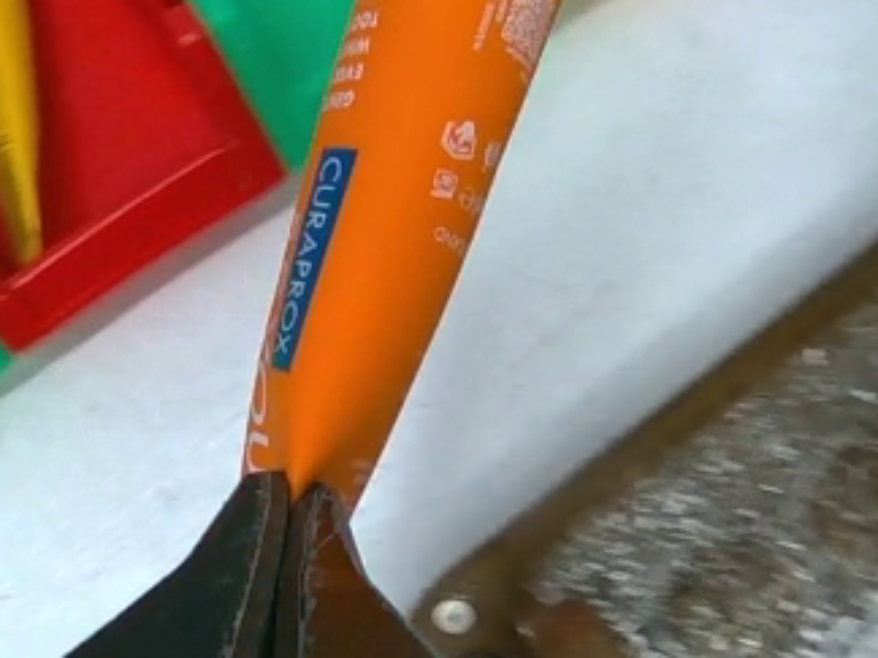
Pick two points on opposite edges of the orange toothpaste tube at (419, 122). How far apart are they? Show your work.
Real size ≈ 2.6 cm
Opposite edges: (328, 92), (503, 151)
Apparent size = √((503 − 328)² + (151 − 92)²) = 185 px
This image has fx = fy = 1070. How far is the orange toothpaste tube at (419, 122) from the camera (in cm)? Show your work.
Depth = focal length × real size / apparent size = 1070 × 2.6 / 185 = 15.0 cm
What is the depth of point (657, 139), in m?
0.402
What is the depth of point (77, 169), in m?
0.415
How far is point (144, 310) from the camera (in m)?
0.414
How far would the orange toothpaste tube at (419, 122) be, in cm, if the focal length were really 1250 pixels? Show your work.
Depth = focal length × real size / apparent size = 1250 × 2.6 / 185 = 17.6 cm
